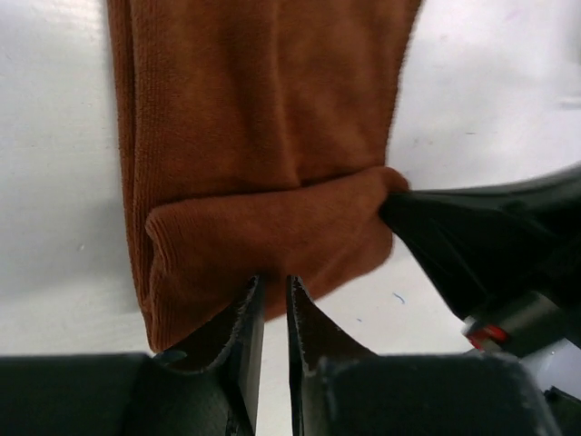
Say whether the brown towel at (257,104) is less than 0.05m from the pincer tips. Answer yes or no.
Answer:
No.
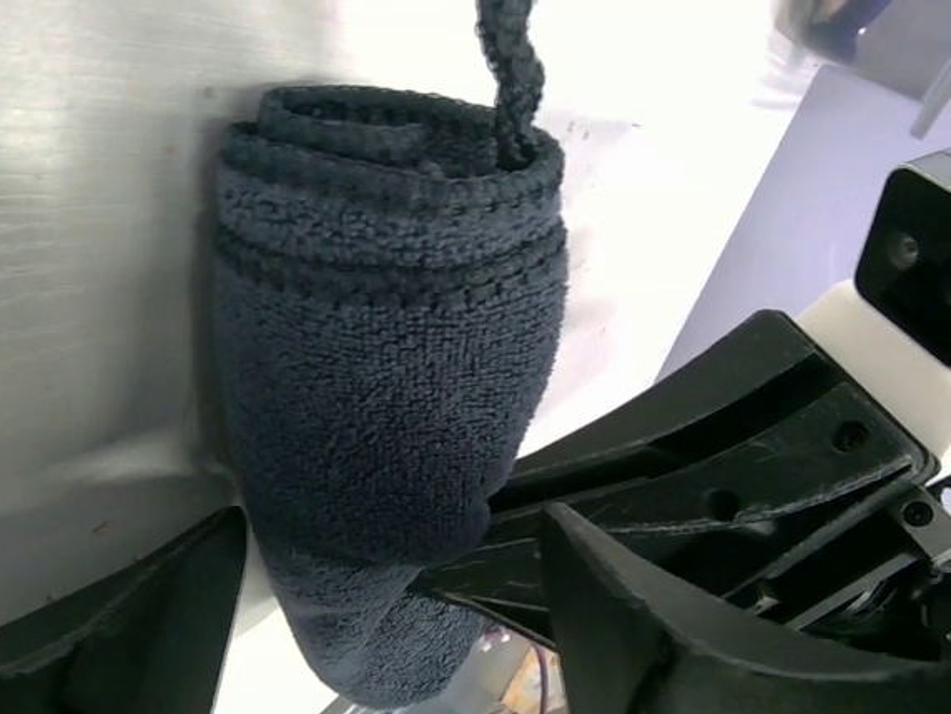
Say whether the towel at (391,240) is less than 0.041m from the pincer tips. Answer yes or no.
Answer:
No.
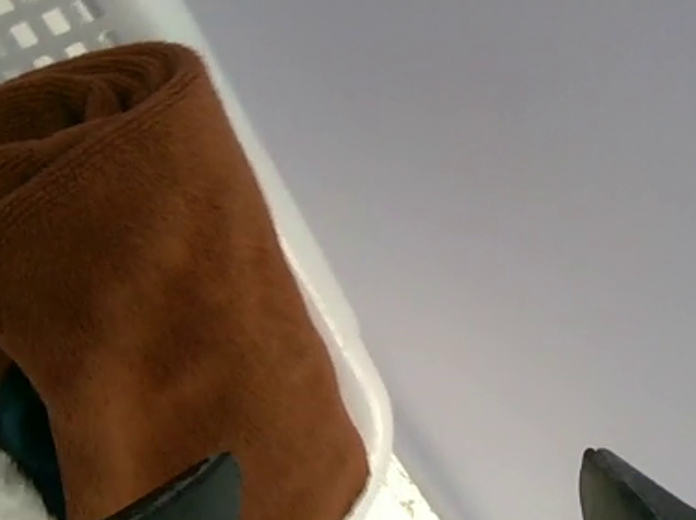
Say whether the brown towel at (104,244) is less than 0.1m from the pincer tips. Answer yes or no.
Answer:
Yes.
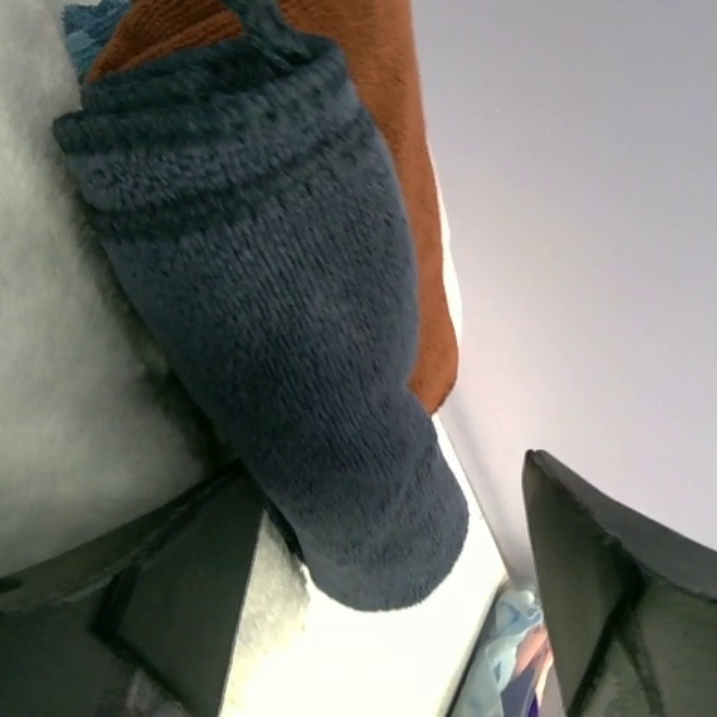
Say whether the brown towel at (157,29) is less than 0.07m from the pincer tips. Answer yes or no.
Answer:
No.
